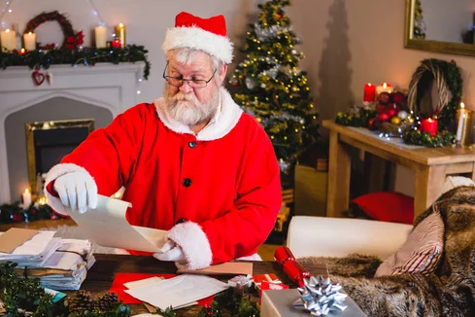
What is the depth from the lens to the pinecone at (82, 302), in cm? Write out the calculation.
Edge pixels: (67, 300), (94, 300)
True size parallel to the image plane ≈ 7.0 cm
Apparent size = 94 - 67 = 27 px
Focal length ≈ 600 px
Depth = focal length · true size / apparent size = 600 · 7.0 / 27 = 155.6 cm
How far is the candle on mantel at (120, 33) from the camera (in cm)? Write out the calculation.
Edge pixels: (120, 22), (120, 47)
True size parallel to the image plane ≈ 19.9 cm
Apparent size = 47 - 22 = 25 px
Depth = focal length · true size / apparent size = 600 · 19.9 / 25 = 477.6 cm
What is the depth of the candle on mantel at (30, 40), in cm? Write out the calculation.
Edge pixels: (29, 31), (29, 51)
True size parallel to the image plane ≈ 15.2 cm
Apparent size = 51 - 31 = 20 px
Depth = focal length · true size / apparent size = 600 · 15.2 / 20 = 456.0 cm
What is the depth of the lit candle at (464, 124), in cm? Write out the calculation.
Edge pixels: (464, 103), (462, 147)
True size parallel to the image plane ≈ 23.3 cm
Apparent size = √((464 - 462)² + (147 - 103)²) = 44 px
Depth = focal length · true size / apparent size = 600 · 23.3 / 44 = 317.7 cm
